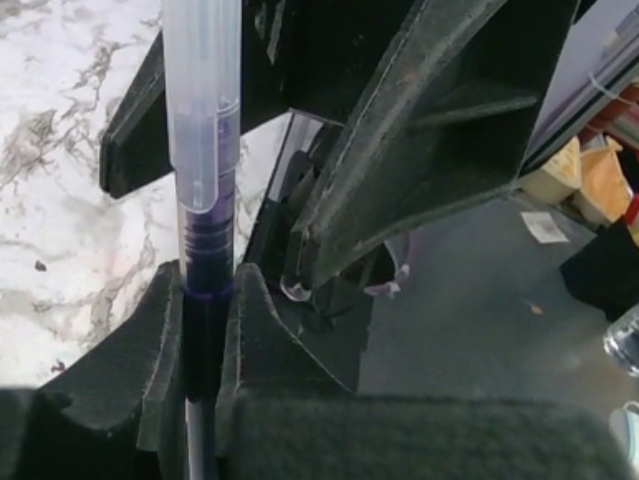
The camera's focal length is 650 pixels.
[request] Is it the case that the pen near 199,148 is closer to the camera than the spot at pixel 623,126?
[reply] yes
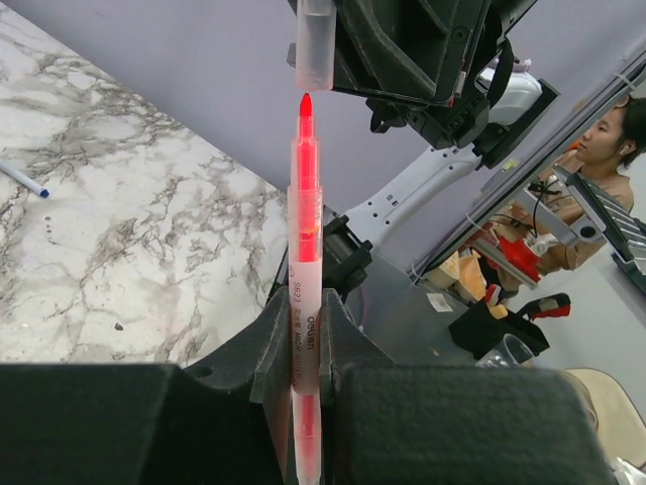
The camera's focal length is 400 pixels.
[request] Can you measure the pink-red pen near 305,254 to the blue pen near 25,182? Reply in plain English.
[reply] 48.2cm or so.
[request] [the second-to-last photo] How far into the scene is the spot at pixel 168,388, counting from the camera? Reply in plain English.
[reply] It's 8.2cm away.
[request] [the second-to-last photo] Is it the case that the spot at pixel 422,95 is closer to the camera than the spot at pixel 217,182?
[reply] no
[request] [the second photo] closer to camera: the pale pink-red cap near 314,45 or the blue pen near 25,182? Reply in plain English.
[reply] The pale pink-red cap.
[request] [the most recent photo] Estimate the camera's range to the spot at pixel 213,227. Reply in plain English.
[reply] About 60.3cm.
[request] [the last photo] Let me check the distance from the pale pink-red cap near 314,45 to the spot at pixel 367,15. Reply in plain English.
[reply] Just about 1.8cm.
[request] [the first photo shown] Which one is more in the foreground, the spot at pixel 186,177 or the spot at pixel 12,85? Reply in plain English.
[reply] Closer: the spot at pixel 186,177
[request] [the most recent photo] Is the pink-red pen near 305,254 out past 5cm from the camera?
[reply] yes
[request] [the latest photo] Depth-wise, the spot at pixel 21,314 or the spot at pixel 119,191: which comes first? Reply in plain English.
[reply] It's the spot at pixel 21,314.
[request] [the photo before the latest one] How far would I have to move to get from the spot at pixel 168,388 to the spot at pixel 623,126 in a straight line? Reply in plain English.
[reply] Just about 139.6cm.
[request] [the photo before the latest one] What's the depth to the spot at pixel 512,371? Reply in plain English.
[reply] 67.0cm or so.
